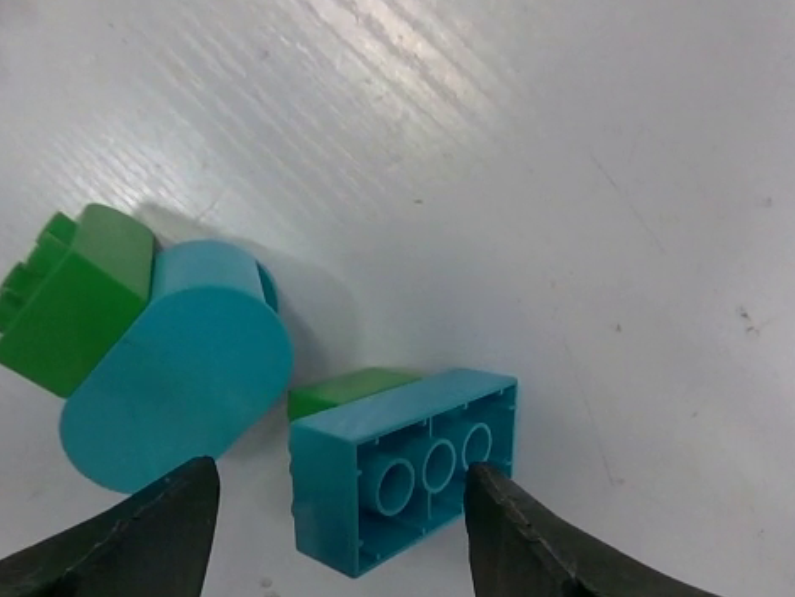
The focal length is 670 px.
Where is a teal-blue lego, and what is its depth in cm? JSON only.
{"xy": [400, 465], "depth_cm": 14.8}
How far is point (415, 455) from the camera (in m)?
0.15
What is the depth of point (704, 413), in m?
0.19
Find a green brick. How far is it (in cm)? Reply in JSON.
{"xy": [61, 305], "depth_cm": 14.0}
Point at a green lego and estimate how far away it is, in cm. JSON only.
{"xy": [349, 391], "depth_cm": 16.8}
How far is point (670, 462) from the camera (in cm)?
19.1
